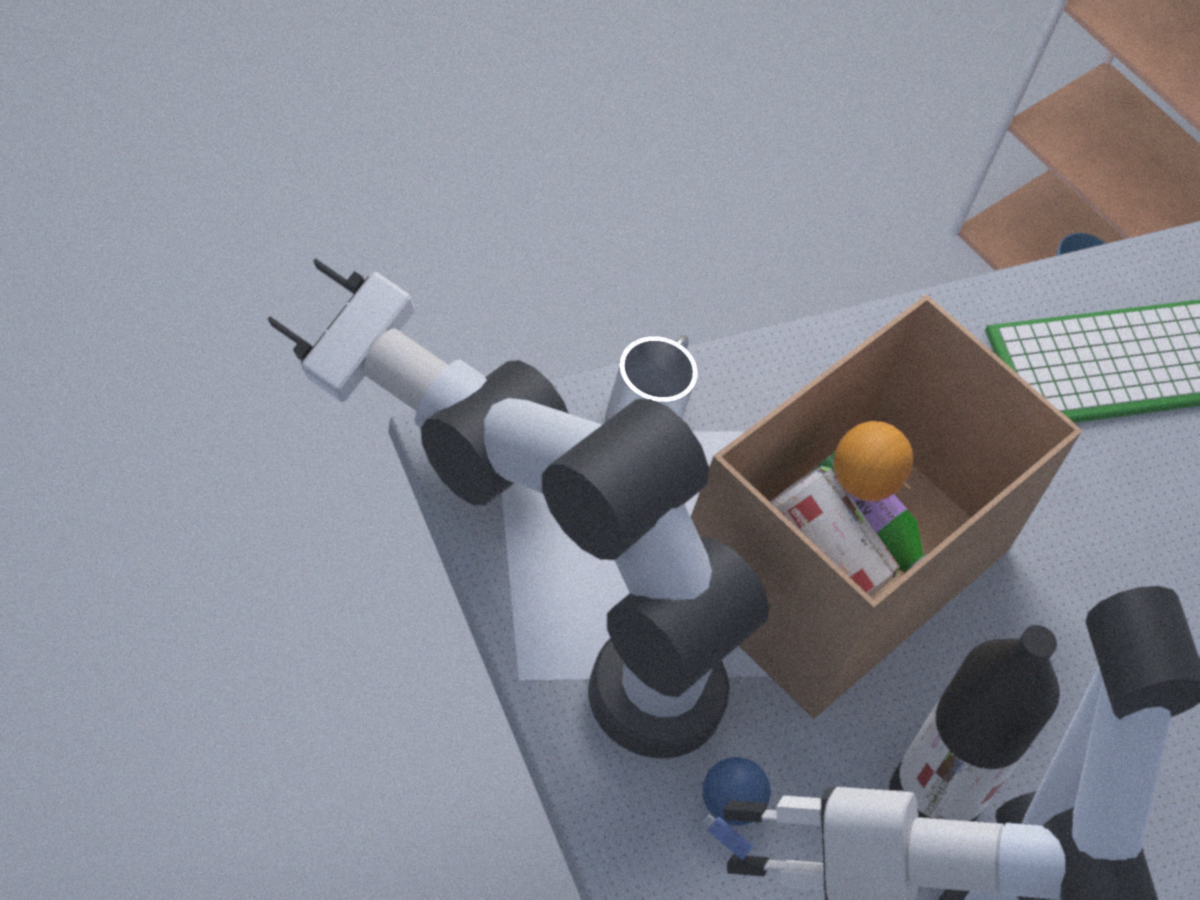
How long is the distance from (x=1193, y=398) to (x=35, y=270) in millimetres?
1649

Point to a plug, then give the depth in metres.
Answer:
(728,836), 1.788 metres

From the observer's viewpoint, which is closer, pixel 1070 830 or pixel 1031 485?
pixel 1070 830

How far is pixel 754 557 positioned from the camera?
2098mm

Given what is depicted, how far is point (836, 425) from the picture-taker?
89.84 inches

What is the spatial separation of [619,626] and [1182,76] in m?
1.484

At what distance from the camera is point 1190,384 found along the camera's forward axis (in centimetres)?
246.1

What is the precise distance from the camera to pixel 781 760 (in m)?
2.149

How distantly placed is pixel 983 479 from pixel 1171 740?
1.026 ft

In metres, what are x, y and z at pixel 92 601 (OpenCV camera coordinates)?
(-0.659, 0.197, 2.968)

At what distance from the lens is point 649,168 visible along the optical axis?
3.529 meters

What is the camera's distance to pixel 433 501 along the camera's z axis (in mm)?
2242

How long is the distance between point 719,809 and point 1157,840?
0.435m

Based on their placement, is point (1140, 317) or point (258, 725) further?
point (258, 725)

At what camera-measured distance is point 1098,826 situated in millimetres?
1658

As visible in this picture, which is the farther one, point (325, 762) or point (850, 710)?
point (325, 762)

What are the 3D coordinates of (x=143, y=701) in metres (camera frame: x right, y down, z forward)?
(-0.580, 0.319, 2.903)

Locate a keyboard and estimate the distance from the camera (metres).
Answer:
(1108, 359), 2.462 metres

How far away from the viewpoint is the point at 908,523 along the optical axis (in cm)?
218.6
